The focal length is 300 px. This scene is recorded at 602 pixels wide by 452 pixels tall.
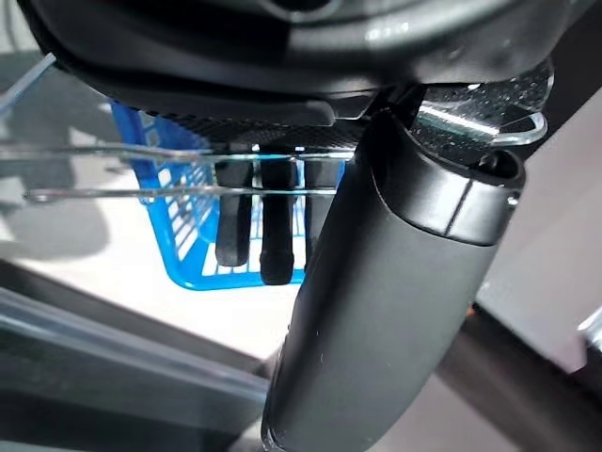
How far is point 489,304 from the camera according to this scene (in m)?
0.587

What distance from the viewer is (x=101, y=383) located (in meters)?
0.597

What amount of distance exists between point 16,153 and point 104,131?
14.1 cm

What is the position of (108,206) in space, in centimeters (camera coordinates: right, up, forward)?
(-39.1, 3.0, 59.3)

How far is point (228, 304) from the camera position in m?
0.802

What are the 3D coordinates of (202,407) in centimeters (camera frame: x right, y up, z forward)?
(-25.6, -44.9, 73.4)

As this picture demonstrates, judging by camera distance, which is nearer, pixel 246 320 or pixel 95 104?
pixel 95 104

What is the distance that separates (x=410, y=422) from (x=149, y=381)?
0.635 m

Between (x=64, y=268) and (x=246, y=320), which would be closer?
(x=64, y=268)

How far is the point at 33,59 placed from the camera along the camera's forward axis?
1.498 ft

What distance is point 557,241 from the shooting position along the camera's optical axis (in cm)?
55.7

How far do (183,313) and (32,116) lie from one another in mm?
507

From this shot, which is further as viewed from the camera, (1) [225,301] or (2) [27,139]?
(1) [225,301]

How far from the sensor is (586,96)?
67.1 cm

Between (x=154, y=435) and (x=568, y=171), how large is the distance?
1097mm

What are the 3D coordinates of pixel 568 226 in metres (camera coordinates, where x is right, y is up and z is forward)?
(0.483, -0.009, 0.558)

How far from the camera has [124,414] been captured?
65.9cm

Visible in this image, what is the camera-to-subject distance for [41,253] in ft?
1.936

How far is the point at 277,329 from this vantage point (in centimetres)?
91.0

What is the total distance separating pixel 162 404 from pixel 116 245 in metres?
0.372

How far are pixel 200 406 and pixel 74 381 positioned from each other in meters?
0.281
